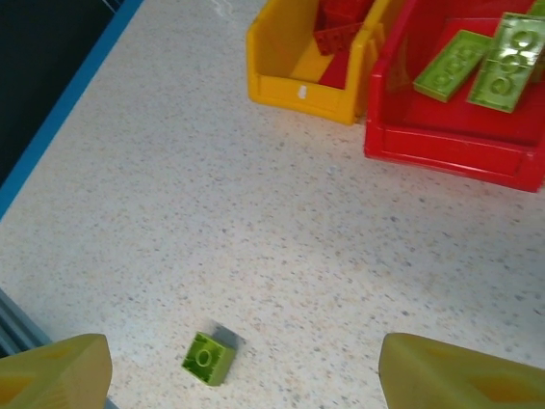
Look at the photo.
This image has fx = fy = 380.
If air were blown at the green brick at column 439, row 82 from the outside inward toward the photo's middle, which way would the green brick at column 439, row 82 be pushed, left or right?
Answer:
left
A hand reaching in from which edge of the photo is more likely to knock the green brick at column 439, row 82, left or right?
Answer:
right
